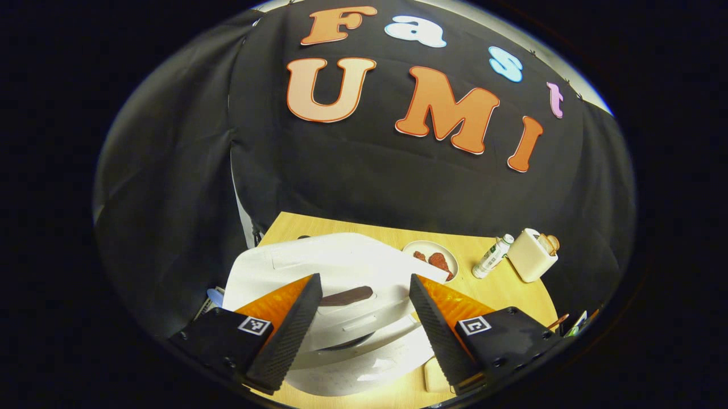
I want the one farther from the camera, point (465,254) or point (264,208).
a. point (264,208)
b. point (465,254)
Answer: a
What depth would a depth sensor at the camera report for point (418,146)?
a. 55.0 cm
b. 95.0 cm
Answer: a
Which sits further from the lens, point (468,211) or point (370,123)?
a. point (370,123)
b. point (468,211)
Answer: b
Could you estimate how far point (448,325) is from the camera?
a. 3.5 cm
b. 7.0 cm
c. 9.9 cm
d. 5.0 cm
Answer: b
